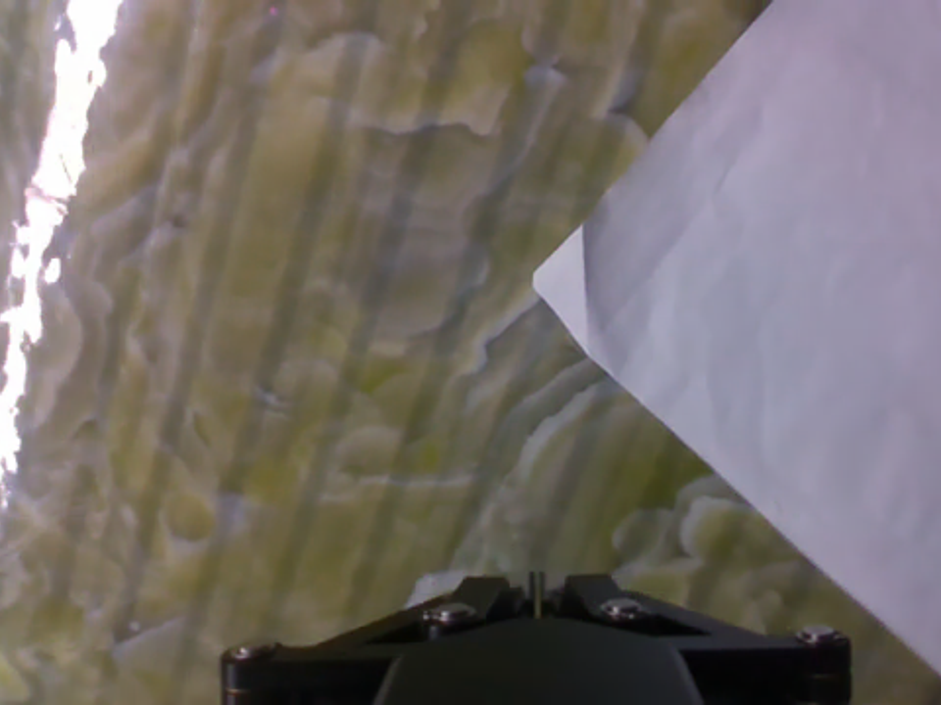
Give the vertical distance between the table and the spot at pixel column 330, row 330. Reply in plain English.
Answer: Relative to the table, the height of the spot at pixel column 330, row 330 is 0 mm.
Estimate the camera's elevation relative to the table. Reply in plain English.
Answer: The lens's height over the table is 421 mm.
